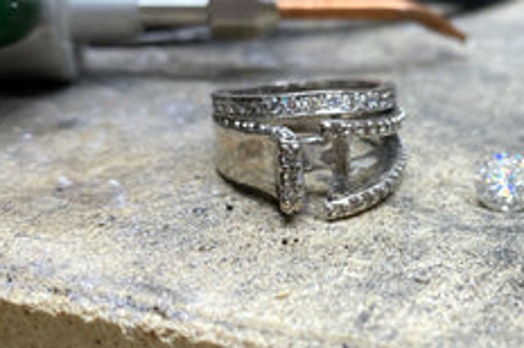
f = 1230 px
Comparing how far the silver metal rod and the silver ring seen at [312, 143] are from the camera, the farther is the silver metal rod.
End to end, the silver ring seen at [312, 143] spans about 2.2 centimetres.
